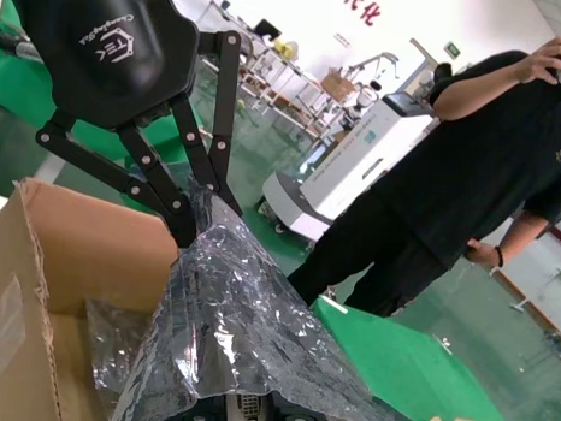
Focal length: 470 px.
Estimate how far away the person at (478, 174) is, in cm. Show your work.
Real size ≈ 50.0 cm
Endpoints: (426, 137), (550, 224)
Apparent size = √((550 − 426)² + (224 − 137)²) = 151 px
Depth = focal length × real size ÷ apparent size = 470 × 50.0 ÷ 151 = 155.6 cm
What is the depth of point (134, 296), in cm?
55.9
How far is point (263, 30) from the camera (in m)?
5.403
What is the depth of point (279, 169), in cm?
447.9
